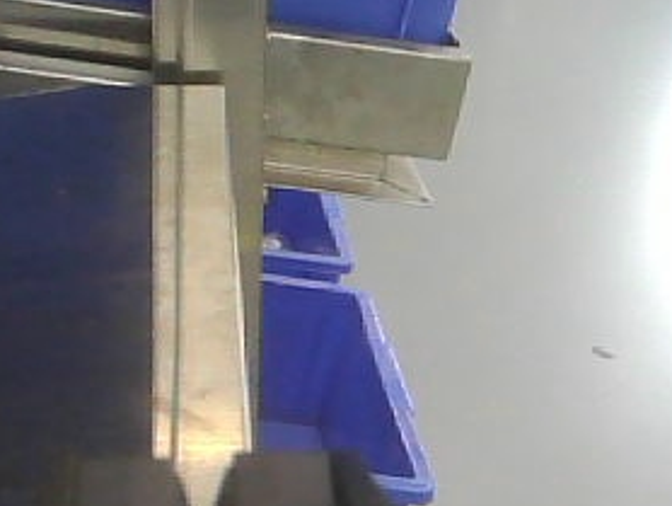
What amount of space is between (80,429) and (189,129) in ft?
0.85

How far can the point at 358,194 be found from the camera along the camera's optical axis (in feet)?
2.49

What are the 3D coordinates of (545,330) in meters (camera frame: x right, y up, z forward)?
(0.317, -0.118, 1.886)

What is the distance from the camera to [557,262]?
2086 millimetres

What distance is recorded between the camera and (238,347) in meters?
0.40

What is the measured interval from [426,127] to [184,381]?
381mm

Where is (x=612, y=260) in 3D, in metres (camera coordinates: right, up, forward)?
(0.466, -0.011, 2.101)

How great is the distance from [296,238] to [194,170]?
970 mm

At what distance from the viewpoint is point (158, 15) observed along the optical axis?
2.090 ft

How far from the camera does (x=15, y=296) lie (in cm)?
41.9

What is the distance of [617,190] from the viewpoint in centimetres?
235.1

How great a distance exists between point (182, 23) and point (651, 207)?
178.0cm

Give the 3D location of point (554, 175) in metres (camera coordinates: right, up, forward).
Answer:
(0.427, 0.154, 2.413)

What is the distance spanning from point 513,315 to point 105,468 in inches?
72.24

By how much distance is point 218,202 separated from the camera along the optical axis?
508 mm

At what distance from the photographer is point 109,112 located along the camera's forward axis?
23.69 inches

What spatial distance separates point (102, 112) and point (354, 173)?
7.89 inches

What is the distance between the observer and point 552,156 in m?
2.50
